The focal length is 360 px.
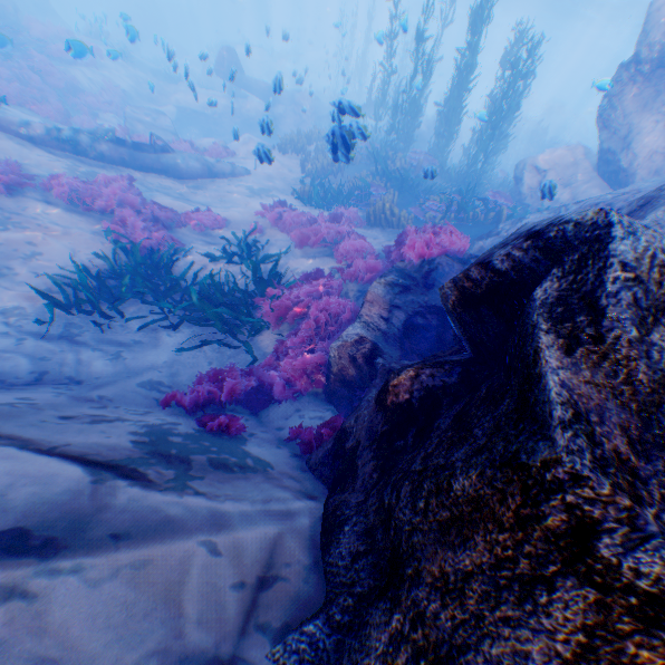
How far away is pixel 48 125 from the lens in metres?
10.8

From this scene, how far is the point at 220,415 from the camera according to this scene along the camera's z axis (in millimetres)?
4073

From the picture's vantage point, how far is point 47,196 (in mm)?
8867

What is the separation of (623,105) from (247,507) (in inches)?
610

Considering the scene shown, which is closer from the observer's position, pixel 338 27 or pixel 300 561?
pixel 300 561

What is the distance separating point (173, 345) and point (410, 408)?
5052 mm

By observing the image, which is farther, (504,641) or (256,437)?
(256,437)

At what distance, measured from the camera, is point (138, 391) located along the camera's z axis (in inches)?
197

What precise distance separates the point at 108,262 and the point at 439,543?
25.8ft

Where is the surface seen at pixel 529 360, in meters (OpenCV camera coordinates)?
(0.97, 0.14, 1.72)

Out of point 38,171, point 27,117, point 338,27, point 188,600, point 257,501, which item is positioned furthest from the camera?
point 338,27

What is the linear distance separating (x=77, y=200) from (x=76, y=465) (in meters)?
8.98

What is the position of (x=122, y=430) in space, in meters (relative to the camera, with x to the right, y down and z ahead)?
(-1.86, 0.87, 3.19)

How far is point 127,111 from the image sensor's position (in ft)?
53.7

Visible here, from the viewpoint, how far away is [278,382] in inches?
212

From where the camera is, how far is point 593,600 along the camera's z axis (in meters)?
1.16

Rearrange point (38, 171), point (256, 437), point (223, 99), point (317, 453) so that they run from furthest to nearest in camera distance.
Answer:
point (223, 99) → point (38, 171) → point (256, 437) → point (317, 453)

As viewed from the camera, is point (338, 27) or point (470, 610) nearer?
point (470, 610)

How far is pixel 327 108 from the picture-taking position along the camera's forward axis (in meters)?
27.0

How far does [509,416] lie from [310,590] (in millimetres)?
1446

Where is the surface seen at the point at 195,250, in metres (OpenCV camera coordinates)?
(-3.43, -2.06, 9.14)

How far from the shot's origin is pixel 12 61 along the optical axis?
56.7 feet

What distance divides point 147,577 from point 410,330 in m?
4.50
